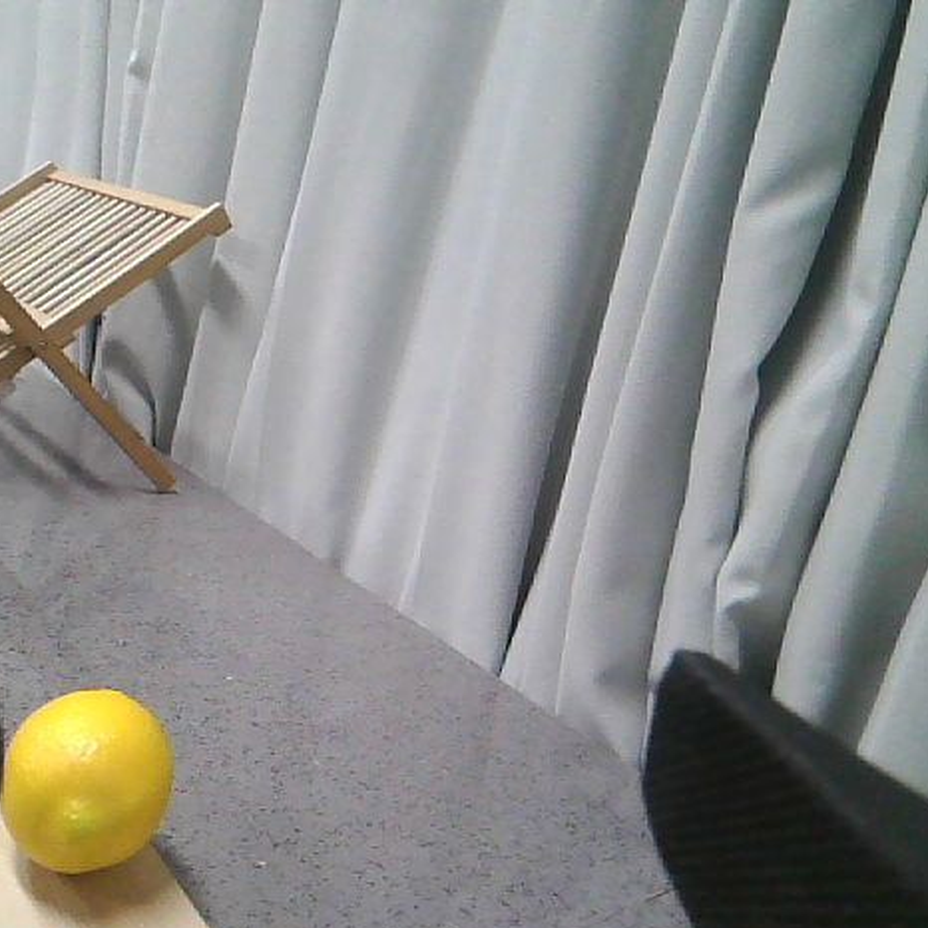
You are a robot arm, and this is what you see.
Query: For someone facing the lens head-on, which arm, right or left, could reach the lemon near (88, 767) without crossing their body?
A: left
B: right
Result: B
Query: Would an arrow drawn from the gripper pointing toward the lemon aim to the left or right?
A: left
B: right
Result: A
